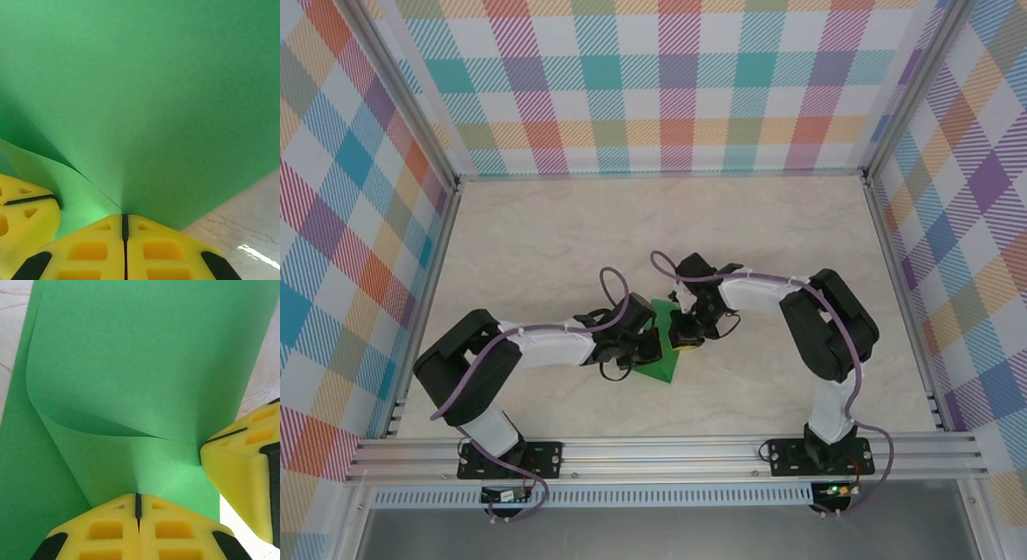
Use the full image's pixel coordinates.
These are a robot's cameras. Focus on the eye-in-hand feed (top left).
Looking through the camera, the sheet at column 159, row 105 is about 2.5 inches away.
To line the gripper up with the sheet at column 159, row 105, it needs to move 0.4 inches to the right.
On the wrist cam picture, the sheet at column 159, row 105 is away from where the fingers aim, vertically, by 2.1 inches up.
